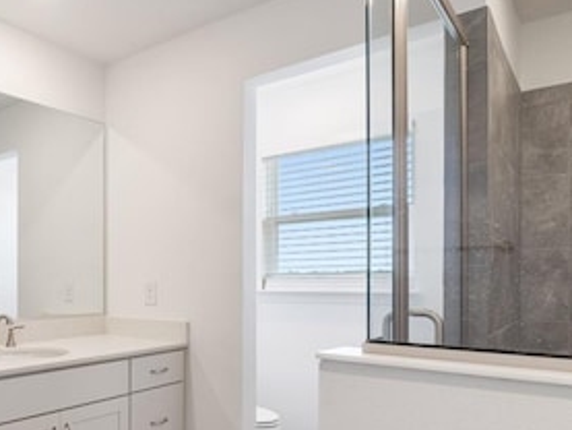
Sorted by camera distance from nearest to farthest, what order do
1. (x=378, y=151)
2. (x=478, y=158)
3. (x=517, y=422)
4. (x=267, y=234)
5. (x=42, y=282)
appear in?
(x=517, y=422) < (x=378, y=151) < (x=478, y=158) < (x=42, y=282) < (x=267, y=234)

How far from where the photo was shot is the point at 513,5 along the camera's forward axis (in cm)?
229

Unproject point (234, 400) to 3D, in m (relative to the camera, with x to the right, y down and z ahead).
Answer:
(-0.24, 0.84, 2.25)

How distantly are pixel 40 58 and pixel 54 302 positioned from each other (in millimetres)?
1228

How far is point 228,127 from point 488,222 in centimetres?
111

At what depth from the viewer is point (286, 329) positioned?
10.4ft

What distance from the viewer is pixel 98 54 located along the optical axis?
268cm

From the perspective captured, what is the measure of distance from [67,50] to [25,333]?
4.86 ft

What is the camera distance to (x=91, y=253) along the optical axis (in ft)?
8.60

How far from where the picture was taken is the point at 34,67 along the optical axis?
2.37 metres

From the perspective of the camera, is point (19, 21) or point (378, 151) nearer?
point (378, 151)

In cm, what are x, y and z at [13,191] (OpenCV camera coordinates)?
(-135, -13, 231)

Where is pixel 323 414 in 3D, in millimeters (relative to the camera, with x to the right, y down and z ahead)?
(73, 462, 1191)

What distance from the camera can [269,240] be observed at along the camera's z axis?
340 centimetres

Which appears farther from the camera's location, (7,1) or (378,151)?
(7,1)

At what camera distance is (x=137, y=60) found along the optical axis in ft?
8.91

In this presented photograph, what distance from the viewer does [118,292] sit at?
2613 mm

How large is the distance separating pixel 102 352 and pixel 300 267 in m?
1.57

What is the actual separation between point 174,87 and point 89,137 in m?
0.56

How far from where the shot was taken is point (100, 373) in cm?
188

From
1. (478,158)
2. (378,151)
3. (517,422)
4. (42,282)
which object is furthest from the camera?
(42,282)

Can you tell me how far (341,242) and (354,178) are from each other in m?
0.37

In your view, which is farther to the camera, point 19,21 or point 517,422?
point 19,21
